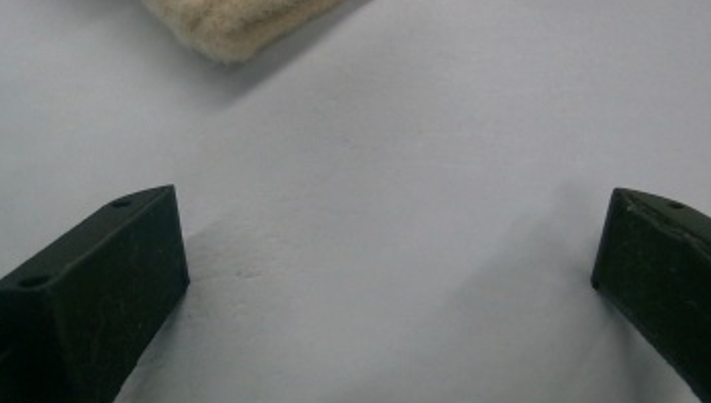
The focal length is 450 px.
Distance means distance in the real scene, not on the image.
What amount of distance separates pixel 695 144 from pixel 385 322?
9.8 centimetres

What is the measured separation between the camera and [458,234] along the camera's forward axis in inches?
4.13

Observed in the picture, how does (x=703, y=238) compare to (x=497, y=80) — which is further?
(x=497, y=80)

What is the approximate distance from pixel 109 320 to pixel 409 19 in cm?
11.5

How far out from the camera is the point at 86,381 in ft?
0.202

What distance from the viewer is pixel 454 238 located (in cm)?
10.4

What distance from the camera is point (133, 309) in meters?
0.072

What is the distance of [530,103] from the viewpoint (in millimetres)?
123

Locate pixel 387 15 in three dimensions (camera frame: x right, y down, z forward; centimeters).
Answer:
(1.0, -5.7, 13.7)

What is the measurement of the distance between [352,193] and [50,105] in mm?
85

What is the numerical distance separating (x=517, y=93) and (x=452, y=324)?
0.069 metres

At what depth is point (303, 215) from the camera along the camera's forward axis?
0.348 feet

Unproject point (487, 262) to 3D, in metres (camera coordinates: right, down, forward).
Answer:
(0.030, 0.014, 0.102)

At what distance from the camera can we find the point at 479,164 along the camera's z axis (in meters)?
0.114

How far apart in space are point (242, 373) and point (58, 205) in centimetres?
6.1

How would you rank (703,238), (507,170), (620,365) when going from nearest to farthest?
(703,238) < (620,365) < (507,170)

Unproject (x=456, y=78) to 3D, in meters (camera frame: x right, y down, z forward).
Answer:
(0.029, -0.035, 0.127)

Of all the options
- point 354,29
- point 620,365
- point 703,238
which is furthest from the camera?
point 354,29

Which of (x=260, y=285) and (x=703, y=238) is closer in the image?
(x=703, y=238)

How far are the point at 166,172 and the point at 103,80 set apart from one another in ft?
0.120

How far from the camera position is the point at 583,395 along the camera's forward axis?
0.089 m

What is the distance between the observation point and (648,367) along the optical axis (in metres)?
0.092

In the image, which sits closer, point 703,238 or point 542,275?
point 703,238
